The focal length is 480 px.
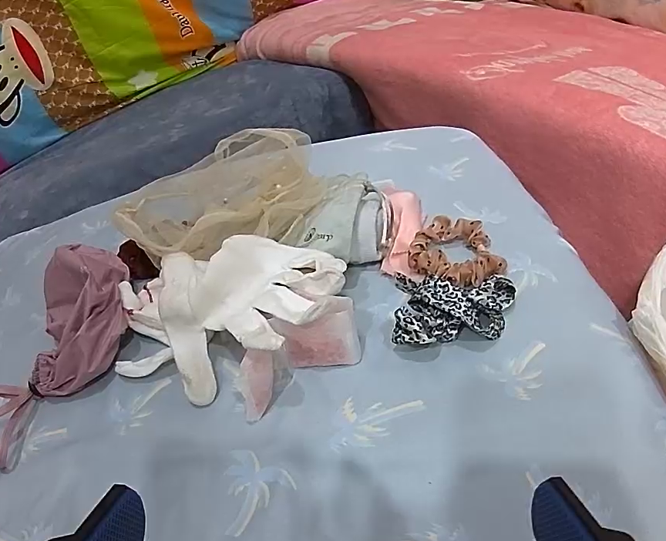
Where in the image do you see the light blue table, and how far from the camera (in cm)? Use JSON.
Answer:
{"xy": [328, 538], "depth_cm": 21.2}

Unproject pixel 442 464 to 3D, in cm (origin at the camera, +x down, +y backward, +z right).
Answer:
(10.3, -23.5, 5.9)

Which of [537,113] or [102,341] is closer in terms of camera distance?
[102,341]

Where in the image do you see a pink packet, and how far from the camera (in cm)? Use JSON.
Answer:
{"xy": [320, 337], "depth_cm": 29.1}

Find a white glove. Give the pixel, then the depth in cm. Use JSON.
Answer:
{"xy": [244, 300], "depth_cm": 31.4}

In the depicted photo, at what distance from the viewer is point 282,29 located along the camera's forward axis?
1.00 meters

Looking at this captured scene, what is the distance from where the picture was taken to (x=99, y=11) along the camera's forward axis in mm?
811

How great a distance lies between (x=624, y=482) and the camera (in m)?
0.20

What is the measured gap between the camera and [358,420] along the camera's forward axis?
26.6cm

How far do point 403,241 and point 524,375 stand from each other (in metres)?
0.15

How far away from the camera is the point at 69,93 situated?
2.864ft

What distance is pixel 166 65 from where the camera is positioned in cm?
99.8

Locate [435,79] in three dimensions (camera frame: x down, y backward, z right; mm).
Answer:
(-279, -635, 143)

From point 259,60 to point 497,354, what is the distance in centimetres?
97.9

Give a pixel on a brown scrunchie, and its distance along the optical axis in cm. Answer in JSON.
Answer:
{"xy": [455, 246], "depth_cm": 37.6}

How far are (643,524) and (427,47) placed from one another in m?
0.72

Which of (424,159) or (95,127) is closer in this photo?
(424,159)

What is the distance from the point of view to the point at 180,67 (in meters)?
1.03

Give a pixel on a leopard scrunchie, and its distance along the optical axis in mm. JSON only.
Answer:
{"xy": [451, 310], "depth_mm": 284}

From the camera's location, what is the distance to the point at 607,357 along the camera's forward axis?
265mm

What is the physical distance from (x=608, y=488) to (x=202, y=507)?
0.23 meters

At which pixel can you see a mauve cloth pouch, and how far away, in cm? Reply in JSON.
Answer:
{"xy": [82, 323], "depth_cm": 31.2}

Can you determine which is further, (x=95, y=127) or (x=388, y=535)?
(x=95, y=127)
